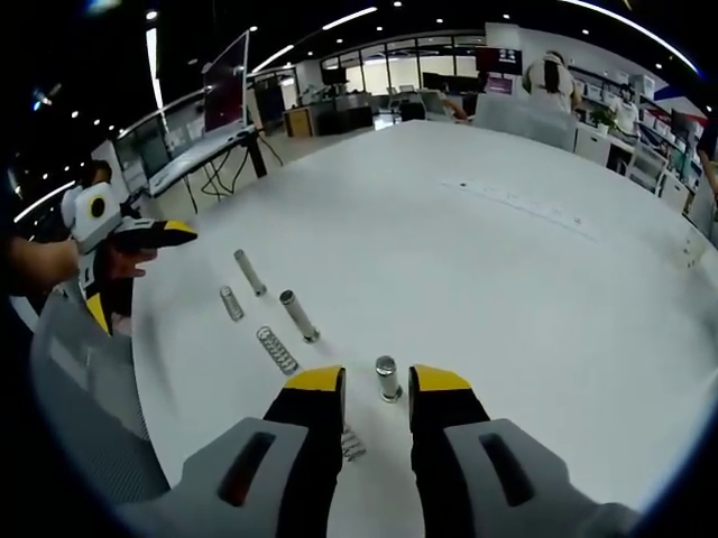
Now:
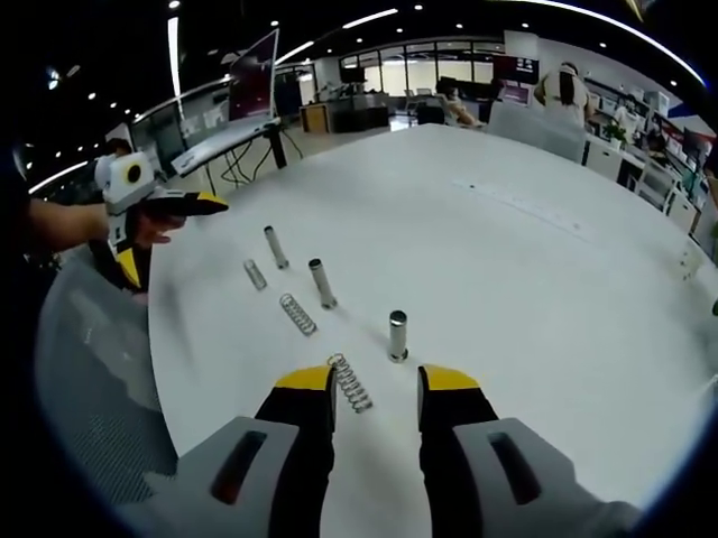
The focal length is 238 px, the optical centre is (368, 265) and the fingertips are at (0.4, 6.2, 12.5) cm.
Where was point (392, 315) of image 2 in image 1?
[379, 363]
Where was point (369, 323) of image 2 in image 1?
[356, 357]
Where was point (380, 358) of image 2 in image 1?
[372, 396]
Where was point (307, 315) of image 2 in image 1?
[287, 351]
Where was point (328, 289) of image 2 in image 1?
[306, 322]
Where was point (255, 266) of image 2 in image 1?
[231, 293]
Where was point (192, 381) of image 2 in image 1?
[175, 416]
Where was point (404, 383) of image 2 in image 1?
[400, 424]
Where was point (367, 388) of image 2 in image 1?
[359, 435]
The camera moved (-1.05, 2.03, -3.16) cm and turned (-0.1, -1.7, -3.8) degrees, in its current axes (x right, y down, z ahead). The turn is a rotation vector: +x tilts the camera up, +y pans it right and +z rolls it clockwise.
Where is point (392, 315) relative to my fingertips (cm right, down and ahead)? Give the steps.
In image 1: (379, 363)
Lens distortion: too large to triangulate
Estimated depth ≈ 15.2 cm
Right of the camera = (x - centre x) × depth / focal length = (392 - 368) × 15.2 / 238 = 1.5 cm
Down from the camera = (y - centre y) × depth / focal length = (315 - 265) × 15.2 / 238 = 3.2 cm
From the fingertips = (right, down, depth) - fingertips = (1.5, 3.2, 15.2) - (0.4, 6.2, 12.5) = (1.1, -3.0, 2.7) cm
Between the fingers? no
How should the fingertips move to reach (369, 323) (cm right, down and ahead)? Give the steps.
In image 1: (356, 357)
Lens distortion: too large to triangulate
Estimated depth ≈ 21.4 cm
Right of the camera = (x - centre x) × depth / focal length = (369 - 368) × 21.4 / 238 = 0.1 cm
Down from the camera = (y - centre y) × depth / focal length = (323 - 265) × 21.4 / 238 = 5.2 cm
From the fingertips = (right, down, depth) - fingertips = (0.1, 5.2, 21.4) - (0.4, 6.2, 12.5) = (-0.3, -1.0, 8.9) cm
Between the fingers? no
